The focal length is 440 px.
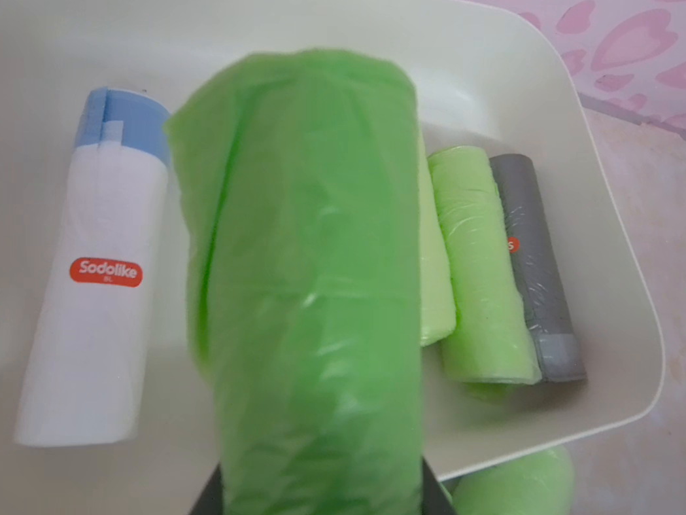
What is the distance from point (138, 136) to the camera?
20.0 centimetres

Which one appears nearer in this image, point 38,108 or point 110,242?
point 110,242

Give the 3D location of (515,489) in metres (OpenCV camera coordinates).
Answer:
(0.088, 0.110, 0.240)

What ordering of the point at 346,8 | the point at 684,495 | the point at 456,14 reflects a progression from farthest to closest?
the point at 684,495 > the point at 456,14 > the point at 346,8

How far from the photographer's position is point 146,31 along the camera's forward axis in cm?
24.8

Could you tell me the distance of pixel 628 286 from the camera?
0.284m

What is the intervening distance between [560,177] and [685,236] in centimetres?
24.3

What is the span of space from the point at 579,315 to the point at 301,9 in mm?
260

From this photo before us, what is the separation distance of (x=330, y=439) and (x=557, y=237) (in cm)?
29.6

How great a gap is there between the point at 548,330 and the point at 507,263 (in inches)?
1.90

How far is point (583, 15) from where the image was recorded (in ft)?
1.279

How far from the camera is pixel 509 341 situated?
0.828 feet

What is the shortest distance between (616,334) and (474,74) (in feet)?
0.656

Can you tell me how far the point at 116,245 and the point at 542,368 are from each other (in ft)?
0.807

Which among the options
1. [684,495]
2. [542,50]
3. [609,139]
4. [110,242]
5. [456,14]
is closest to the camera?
[110,242]

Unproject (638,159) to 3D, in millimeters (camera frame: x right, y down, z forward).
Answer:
(308, -97, 467)

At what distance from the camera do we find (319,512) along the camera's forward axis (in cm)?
6.8

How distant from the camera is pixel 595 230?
0.299 m

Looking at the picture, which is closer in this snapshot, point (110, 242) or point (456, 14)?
point (110, 242)

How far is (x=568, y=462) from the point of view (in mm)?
258

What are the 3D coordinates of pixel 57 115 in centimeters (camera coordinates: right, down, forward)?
(-15.5, -7.3, 22.7)

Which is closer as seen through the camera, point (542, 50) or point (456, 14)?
point (456, 14)

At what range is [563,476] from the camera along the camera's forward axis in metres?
0.252
